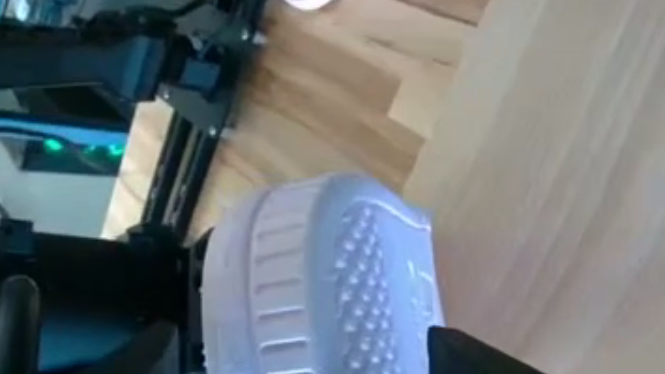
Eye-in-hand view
In terms of depth, which comes first from the camera: the point at 255,81 or the point at 600,288?
point at 600,288
From this vantage point, how far off is the point at 448,17? Answer in mm.
502
How far apart, point to point, are the point at 448,17 and the point at 542,298? Answer in mm.
279
Checking: how far is the point at 83,75 from my camera right now? Answer in mm.
533
